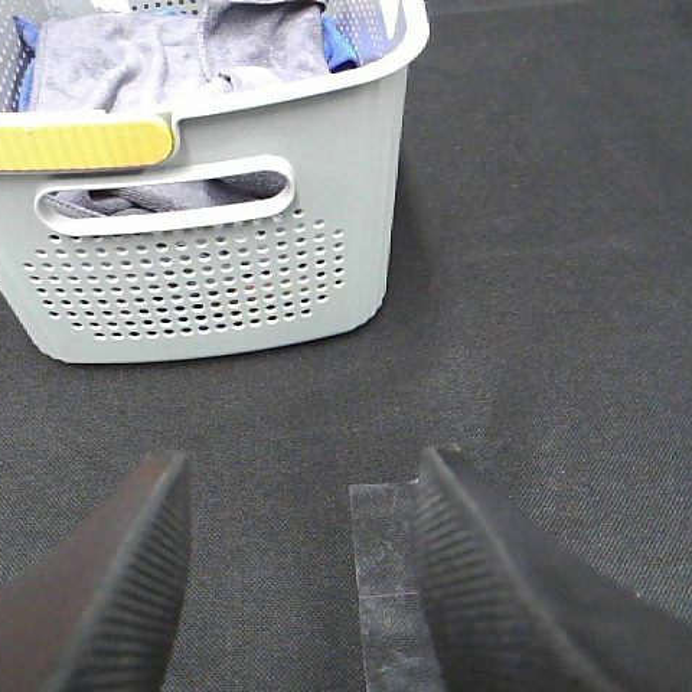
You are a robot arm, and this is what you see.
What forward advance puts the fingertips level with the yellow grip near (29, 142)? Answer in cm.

20.7cm.

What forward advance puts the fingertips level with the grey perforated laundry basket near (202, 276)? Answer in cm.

26.4cm.

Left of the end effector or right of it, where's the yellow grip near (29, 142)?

Left.

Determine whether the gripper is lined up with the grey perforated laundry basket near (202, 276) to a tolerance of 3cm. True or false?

False.

